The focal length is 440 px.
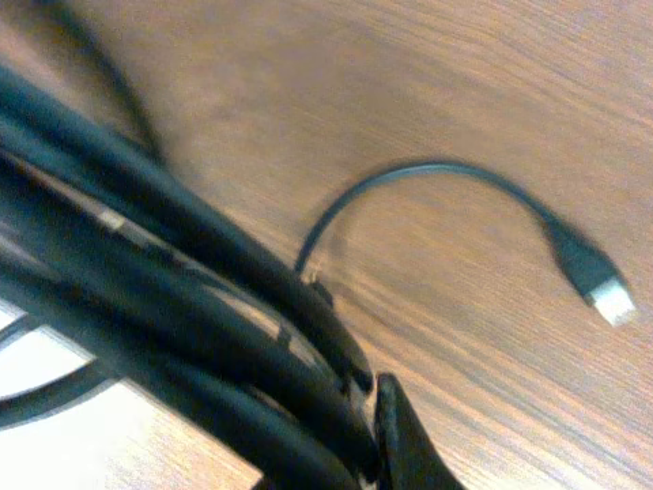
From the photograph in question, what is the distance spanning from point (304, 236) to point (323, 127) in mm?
63

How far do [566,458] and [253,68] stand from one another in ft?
0.870

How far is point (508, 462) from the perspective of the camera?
0.667 ft

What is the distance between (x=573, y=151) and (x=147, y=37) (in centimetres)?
26.0

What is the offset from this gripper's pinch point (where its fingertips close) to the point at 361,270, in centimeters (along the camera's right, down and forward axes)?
(1.1, -2.1, 13.7)

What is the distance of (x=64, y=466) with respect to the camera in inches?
9.59

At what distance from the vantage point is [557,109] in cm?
22.7

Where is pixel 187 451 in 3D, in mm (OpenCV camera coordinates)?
(-71, 106, 233)

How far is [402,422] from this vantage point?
71 millimetres

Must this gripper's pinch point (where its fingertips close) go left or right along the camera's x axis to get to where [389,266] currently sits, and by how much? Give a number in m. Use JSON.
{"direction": "right", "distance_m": 0.026}

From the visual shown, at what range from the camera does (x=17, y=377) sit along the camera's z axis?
25.7 centimetres

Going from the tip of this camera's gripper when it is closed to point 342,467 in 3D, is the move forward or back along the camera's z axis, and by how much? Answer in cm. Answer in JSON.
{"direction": "back", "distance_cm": 3.6}

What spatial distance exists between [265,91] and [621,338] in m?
0.230

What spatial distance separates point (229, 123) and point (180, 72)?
4.7 centimetres

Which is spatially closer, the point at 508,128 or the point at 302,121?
the point at 508,128

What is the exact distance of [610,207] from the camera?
21.3cm

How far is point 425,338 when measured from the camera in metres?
0.220

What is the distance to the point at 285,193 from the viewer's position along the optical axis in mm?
247

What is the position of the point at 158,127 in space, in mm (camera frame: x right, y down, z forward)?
(-98, -70, 269)

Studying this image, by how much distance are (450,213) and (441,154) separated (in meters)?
0.033

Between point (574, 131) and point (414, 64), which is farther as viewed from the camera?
point (414, 64)

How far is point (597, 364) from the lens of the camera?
203mm

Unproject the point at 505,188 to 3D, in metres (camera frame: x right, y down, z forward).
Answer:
(0.094, -0.030, 0.225)

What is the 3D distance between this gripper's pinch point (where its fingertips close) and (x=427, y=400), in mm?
134
